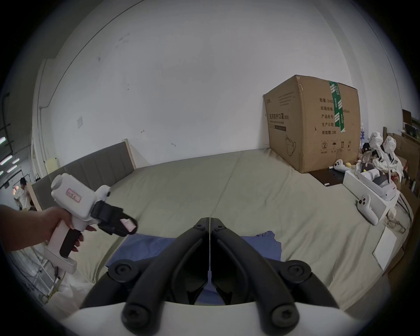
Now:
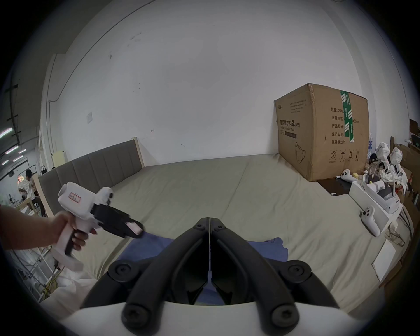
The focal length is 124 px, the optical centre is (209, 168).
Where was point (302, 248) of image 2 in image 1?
[297, 241]
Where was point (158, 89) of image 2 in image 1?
[147, 90]
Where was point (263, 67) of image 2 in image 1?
[250, 62]
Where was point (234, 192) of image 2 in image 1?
[225, 188]
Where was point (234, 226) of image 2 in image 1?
[225, 222]
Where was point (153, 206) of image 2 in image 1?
[145, 207]
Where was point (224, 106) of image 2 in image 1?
[213, 103]
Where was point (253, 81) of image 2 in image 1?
[241, 77]
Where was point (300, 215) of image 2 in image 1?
[293, 208]
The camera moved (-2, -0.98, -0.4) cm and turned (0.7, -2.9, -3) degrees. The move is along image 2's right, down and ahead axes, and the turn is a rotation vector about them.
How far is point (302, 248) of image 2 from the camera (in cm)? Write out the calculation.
In image 1: (297, 241)
Lens distortion: too large to triangulate
Depth by eye ≈ 22.1 cm
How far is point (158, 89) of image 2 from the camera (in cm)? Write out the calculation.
In image 1: (147, 90)
Lens distortion: too large to triangulate
Depth by eye ≈ 105.3 cm
